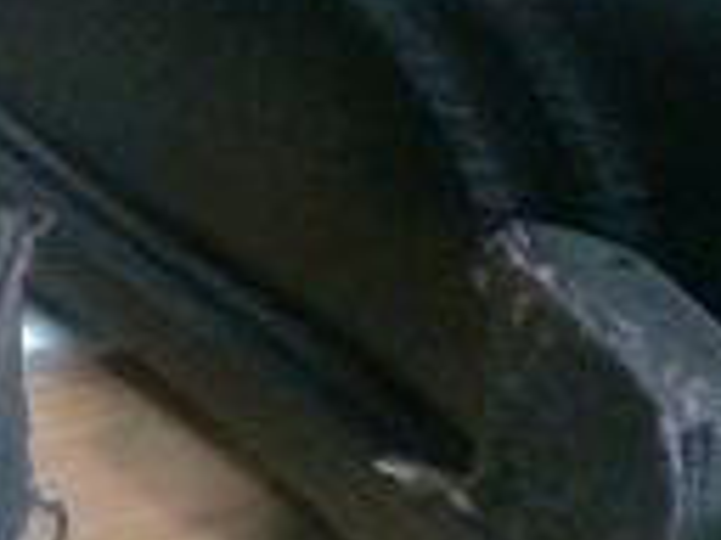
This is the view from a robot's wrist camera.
Relative to the camera, the surface at column 391, row 2 sits at a depth of 12.8cm.
The camera depth at the surface at column 188, row 334 is 14.1cm.
The surface at column 346, row 469 is at a depth of 12.4cm.
The range from the camera to the surface at column 526, row 357 is 9.8cm.
The estimated depth of the surface at column 188, row 509 from the camera is 15.3cm.
The surface at column 199, row 385 is at a depth of 14.4cm.
The surface at column 301, row 98 is at a depth of 13.3cm.
